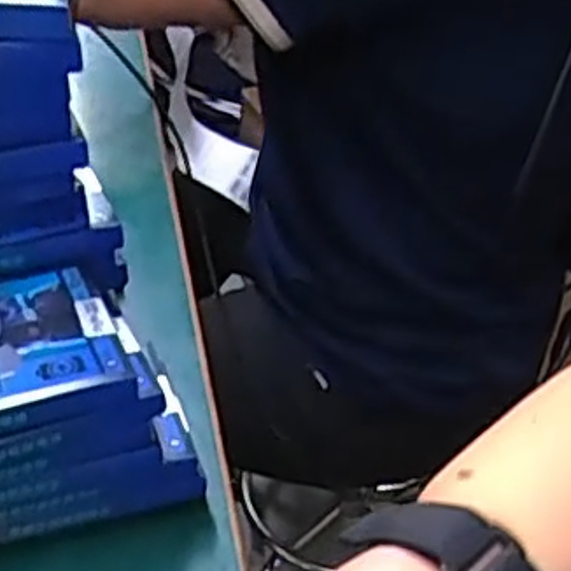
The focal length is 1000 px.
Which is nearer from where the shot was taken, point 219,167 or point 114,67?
point 114,67

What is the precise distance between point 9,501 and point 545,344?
622 millimetres

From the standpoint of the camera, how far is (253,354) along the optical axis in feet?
3.23

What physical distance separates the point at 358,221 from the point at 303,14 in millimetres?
201

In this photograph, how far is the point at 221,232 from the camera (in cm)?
126.1

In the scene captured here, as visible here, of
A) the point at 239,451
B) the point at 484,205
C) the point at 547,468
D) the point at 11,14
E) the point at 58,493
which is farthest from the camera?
the point at 239,451

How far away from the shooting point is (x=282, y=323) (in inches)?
38.57

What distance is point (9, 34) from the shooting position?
46.8cm

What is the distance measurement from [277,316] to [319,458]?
0.15m

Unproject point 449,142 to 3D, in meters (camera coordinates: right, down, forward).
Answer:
(0.130, -0.112, 0.836)

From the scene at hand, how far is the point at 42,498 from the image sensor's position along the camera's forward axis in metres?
0.51

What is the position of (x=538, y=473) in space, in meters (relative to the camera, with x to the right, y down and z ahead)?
(0.079, 0.059, 0.313)

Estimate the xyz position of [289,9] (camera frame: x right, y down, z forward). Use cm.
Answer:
(0.2, -19.7, 76.1)

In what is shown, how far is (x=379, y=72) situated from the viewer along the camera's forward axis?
788 millimetres

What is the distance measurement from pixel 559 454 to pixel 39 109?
30.7 cm

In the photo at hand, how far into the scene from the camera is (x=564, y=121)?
96.1cm

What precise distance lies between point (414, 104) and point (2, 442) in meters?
0.46

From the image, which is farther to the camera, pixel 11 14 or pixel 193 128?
pixel 193 128

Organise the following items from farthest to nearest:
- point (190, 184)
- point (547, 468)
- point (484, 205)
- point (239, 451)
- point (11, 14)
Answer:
point (190, 184) → point (239, 451) → point (484, 205) → point (11, 14) → point (547, 468)

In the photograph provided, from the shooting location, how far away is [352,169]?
857mm

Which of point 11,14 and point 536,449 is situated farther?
point 11,14

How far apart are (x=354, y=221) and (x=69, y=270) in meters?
0.41

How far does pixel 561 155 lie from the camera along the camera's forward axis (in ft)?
3.18
